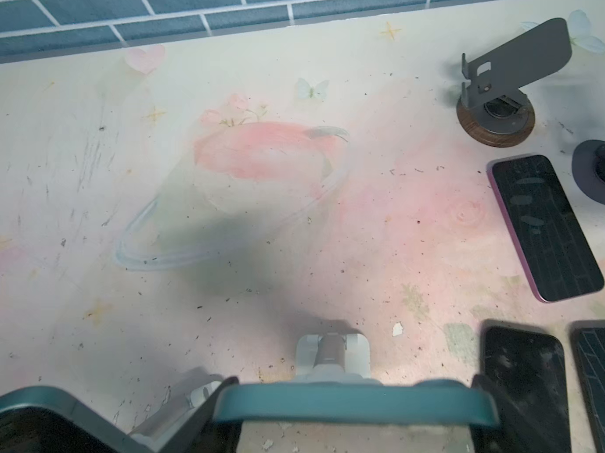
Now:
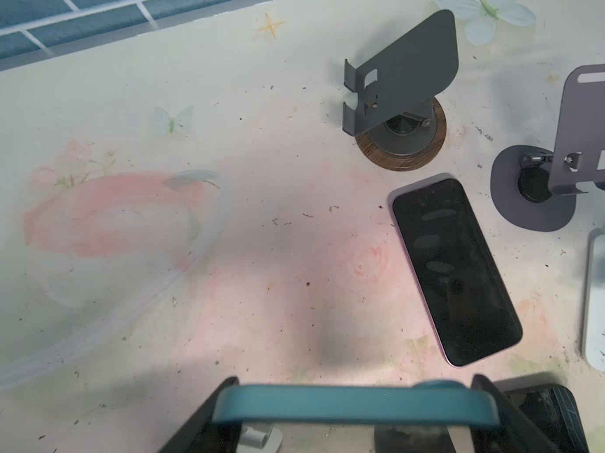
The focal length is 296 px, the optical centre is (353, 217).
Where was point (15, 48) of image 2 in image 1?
[189, 27]
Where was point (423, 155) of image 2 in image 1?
[516, 136]
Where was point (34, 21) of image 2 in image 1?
[213, 8]
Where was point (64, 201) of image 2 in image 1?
[226, 136]
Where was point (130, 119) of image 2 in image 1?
[279, 84]
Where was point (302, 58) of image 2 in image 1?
[414, 57]
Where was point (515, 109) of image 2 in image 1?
[591, 113]
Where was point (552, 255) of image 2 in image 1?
out of view
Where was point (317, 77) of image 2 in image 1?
[426, 71]
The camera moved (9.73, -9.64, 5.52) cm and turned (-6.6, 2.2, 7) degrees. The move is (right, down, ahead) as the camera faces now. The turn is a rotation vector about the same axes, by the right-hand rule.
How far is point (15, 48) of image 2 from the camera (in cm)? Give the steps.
Match in image 1: (189, 27)
Lens distortion: small, but non-square pixels can throw off triangulation
Depth by eye ≈ 34.2 cm
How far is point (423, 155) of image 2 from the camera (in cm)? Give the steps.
Match in image 1: (516, 136)
Lens distortion: small
With the camera's turn undone = (516, 136) rotated by (6.6, -2.2, -7) degrees = (495, 81)
Shift in y = 81 − 155 = -74 px
Pixels from centre = 81 − 217 = -136 px
Depth = (focal length × move down − pixels from centre × move ahead) / shift = (296 × (-9.64) − (-136) × 5.52) / (-74) = (-2853.44 − (-750.72)) / (-74) = -2102.72 / (-74) = 28.4 cm
